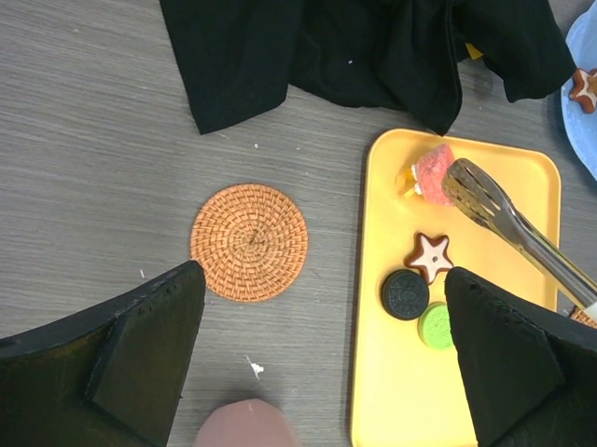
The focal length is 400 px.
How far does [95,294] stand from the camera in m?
0.315

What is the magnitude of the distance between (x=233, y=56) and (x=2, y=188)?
0.639ft

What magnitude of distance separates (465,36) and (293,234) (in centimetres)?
23.9

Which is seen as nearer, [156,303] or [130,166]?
[156,303]

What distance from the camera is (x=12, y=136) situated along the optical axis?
307 mm

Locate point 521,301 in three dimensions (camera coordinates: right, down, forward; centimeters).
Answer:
(5.8, 2.0, 9.9)

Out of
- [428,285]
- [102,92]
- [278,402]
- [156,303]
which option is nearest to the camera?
[156,303]

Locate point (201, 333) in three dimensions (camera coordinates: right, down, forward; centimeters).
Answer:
(-7.8, 8.9, 33.1)

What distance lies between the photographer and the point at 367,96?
349mm

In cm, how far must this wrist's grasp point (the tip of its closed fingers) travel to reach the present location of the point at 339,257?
21.2

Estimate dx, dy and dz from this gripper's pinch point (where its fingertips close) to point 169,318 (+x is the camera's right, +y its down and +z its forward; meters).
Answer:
(-0.046, 0.009, -0.030)

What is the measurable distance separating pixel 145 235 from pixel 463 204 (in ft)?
0.835

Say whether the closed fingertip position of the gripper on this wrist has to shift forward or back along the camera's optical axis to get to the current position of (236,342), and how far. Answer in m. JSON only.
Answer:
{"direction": "forward", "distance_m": 0.188}

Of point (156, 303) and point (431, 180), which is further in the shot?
point (431, 180)

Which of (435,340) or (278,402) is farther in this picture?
(435,340)

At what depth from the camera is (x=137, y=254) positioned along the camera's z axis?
1.059 feet

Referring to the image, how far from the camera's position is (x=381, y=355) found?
36.3cm

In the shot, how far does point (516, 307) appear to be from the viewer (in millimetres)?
94

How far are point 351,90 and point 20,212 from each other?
0.272m

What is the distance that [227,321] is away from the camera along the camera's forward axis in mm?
336

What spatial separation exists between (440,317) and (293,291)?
0.466 feet

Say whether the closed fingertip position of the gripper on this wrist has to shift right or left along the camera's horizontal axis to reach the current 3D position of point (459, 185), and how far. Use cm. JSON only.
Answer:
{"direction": "right", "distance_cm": 12.0}

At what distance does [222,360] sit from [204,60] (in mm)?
243

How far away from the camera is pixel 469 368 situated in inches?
4.60

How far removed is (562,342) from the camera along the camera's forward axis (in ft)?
0.235

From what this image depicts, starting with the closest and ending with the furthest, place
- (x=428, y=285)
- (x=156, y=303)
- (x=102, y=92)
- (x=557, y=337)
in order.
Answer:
1. (x=557, y=337)
2. (x=156, y=303)
3. (x=102, y=92)
4. (x=428, y=285)

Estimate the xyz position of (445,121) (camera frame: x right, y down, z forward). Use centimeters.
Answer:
(13.4, -9.3, 35.7)
